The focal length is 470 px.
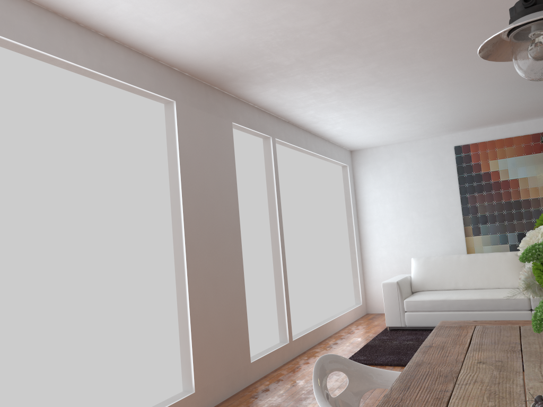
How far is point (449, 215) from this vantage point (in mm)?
6652

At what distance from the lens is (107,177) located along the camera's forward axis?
26.2ft

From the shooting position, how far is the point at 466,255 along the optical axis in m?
5.90

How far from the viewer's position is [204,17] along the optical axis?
9.08 ft

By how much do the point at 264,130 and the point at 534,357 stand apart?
3.63m

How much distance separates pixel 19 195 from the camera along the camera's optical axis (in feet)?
23.2

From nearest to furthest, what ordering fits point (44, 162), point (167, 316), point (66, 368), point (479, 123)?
1. point (479, 123)
2. point (66, 368)
3. point (44, 162)
4. point (167, 316)

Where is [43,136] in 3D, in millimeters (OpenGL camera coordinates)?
(-3554, 1036, -7320)

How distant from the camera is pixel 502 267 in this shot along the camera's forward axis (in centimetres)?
558

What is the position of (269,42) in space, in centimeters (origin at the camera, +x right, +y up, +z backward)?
(-2, 109, -318)

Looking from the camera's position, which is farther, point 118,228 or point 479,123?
point 118,228

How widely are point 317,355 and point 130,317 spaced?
405cm

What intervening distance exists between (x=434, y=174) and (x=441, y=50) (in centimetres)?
345

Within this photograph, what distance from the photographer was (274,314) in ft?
27.5

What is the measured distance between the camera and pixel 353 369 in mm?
1826

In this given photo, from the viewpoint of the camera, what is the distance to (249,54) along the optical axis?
3350 mm

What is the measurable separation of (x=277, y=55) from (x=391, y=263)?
4438mm

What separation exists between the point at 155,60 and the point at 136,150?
5171 millimetres

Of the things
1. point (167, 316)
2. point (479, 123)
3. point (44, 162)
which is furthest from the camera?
point (167, 316)

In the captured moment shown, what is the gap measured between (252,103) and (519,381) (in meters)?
3.66

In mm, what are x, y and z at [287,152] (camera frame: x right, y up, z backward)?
(307, 971, -8919)

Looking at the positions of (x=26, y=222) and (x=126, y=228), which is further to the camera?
(x=126, y=228)
